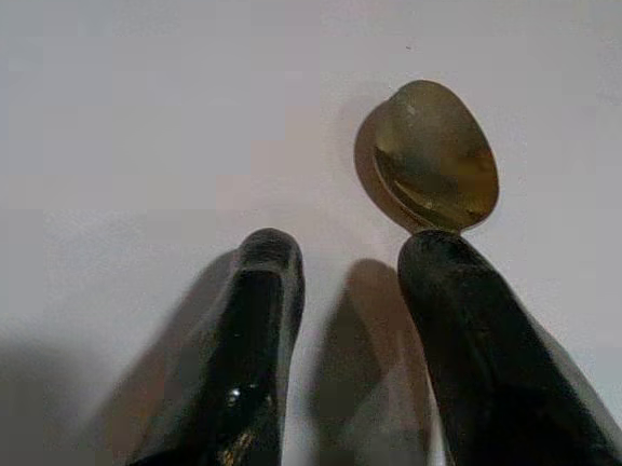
> Estimate depth: the spot at (14, 208). Use inches. Return JSON.
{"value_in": 4.1}
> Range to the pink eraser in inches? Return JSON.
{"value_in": null}
> At which pixel can you see the brass-coloured spoon, and how far away, in inches? Return JSON.
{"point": [436, 156], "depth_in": 5.5}
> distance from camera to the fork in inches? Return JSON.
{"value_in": null}
